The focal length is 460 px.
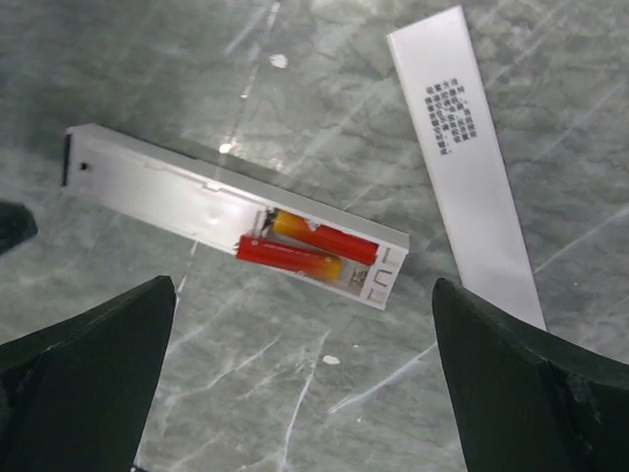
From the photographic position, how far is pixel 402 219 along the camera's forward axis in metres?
0.199

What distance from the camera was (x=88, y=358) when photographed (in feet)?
0.312

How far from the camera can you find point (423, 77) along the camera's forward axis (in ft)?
0.568

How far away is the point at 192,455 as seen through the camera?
272 mm

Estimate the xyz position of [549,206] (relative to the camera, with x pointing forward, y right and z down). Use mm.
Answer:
(185, 96, -12)

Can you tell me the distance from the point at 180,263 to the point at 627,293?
0.664ft

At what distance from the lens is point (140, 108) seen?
0.674 ft

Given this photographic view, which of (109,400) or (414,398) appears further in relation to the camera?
(414,398)

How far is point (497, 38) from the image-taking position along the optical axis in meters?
0.169

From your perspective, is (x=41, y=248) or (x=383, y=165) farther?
(x=41, y=248)

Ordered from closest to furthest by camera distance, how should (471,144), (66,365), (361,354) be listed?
(66,365)
(471,144)
(361,354)

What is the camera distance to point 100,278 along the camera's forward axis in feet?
0.793

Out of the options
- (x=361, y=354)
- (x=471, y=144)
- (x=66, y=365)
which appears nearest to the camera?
(x=66, y=365)

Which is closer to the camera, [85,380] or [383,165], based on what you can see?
[85,380]

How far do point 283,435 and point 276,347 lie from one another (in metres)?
0.057

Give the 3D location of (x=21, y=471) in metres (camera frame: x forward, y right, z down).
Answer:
(0.075, -0.048, 0.039)

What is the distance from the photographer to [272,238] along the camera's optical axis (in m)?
0.192

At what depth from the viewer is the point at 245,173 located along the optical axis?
206 mm

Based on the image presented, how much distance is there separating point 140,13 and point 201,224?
93 mm

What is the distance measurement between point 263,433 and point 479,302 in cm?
18.1

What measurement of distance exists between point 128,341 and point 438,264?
135 millimetres

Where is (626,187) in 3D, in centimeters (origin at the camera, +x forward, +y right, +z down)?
(17.7, 12.2, -1.9)

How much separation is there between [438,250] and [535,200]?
4.4 cm
